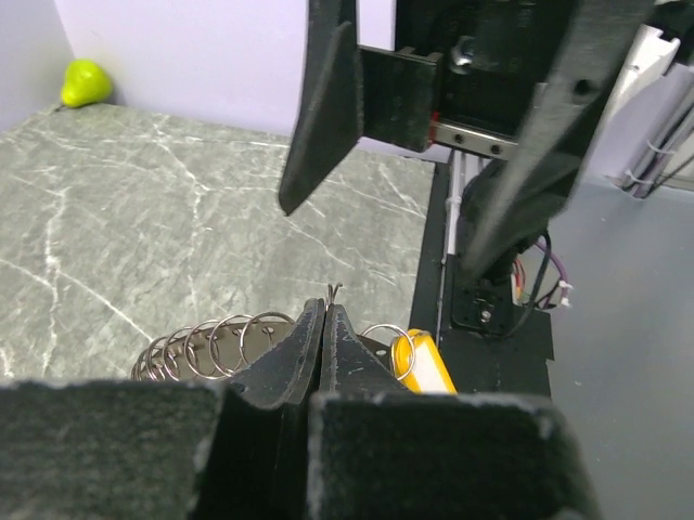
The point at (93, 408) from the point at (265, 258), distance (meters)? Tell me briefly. The point at (265, 258) lies at a distance from the point at (93, 408) of about 0.506 meters.
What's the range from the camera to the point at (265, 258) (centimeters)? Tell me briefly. The range from the camera to the point at (265, 258) is 53.2 centimeters.
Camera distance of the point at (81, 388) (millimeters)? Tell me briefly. From where the picture was taken, the point at (81, 388) is about 34 millimeters away.
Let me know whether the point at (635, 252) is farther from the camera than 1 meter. no
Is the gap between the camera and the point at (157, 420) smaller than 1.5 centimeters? no
